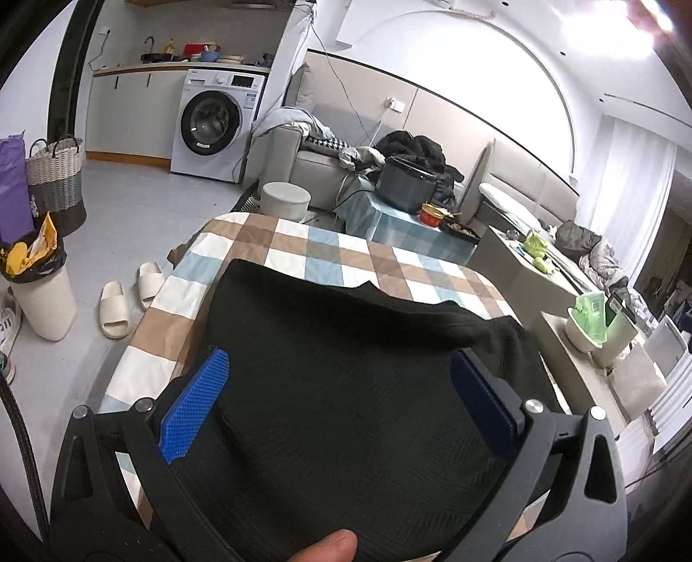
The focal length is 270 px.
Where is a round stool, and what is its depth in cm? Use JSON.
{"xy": [285, 200], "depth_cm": 152.9}
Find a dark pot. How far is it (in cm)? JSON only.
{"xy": [406, 190], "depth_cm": 127.2}
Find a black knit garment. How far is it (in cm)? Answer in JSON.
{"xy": [346, 389], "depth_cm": 29.2}
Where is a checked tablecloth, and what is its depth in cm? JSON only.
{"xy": [328, 255], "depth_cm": 55.2}
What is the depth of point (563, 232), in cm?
206.9
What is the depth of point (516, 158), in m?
2.419
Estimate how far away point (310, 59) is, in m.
1.877
